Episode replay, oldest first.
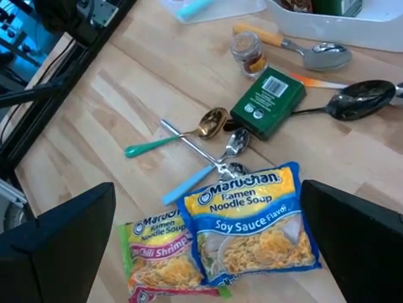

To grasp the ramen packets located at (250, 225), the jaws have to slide right.
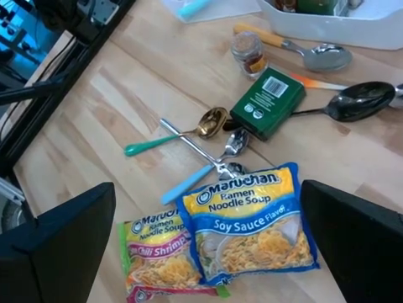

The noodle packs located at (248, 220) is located 19.8cm from the end effector's fingertips.
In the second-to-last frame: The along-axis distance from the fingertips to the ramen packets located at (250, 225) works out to 14.7cm.
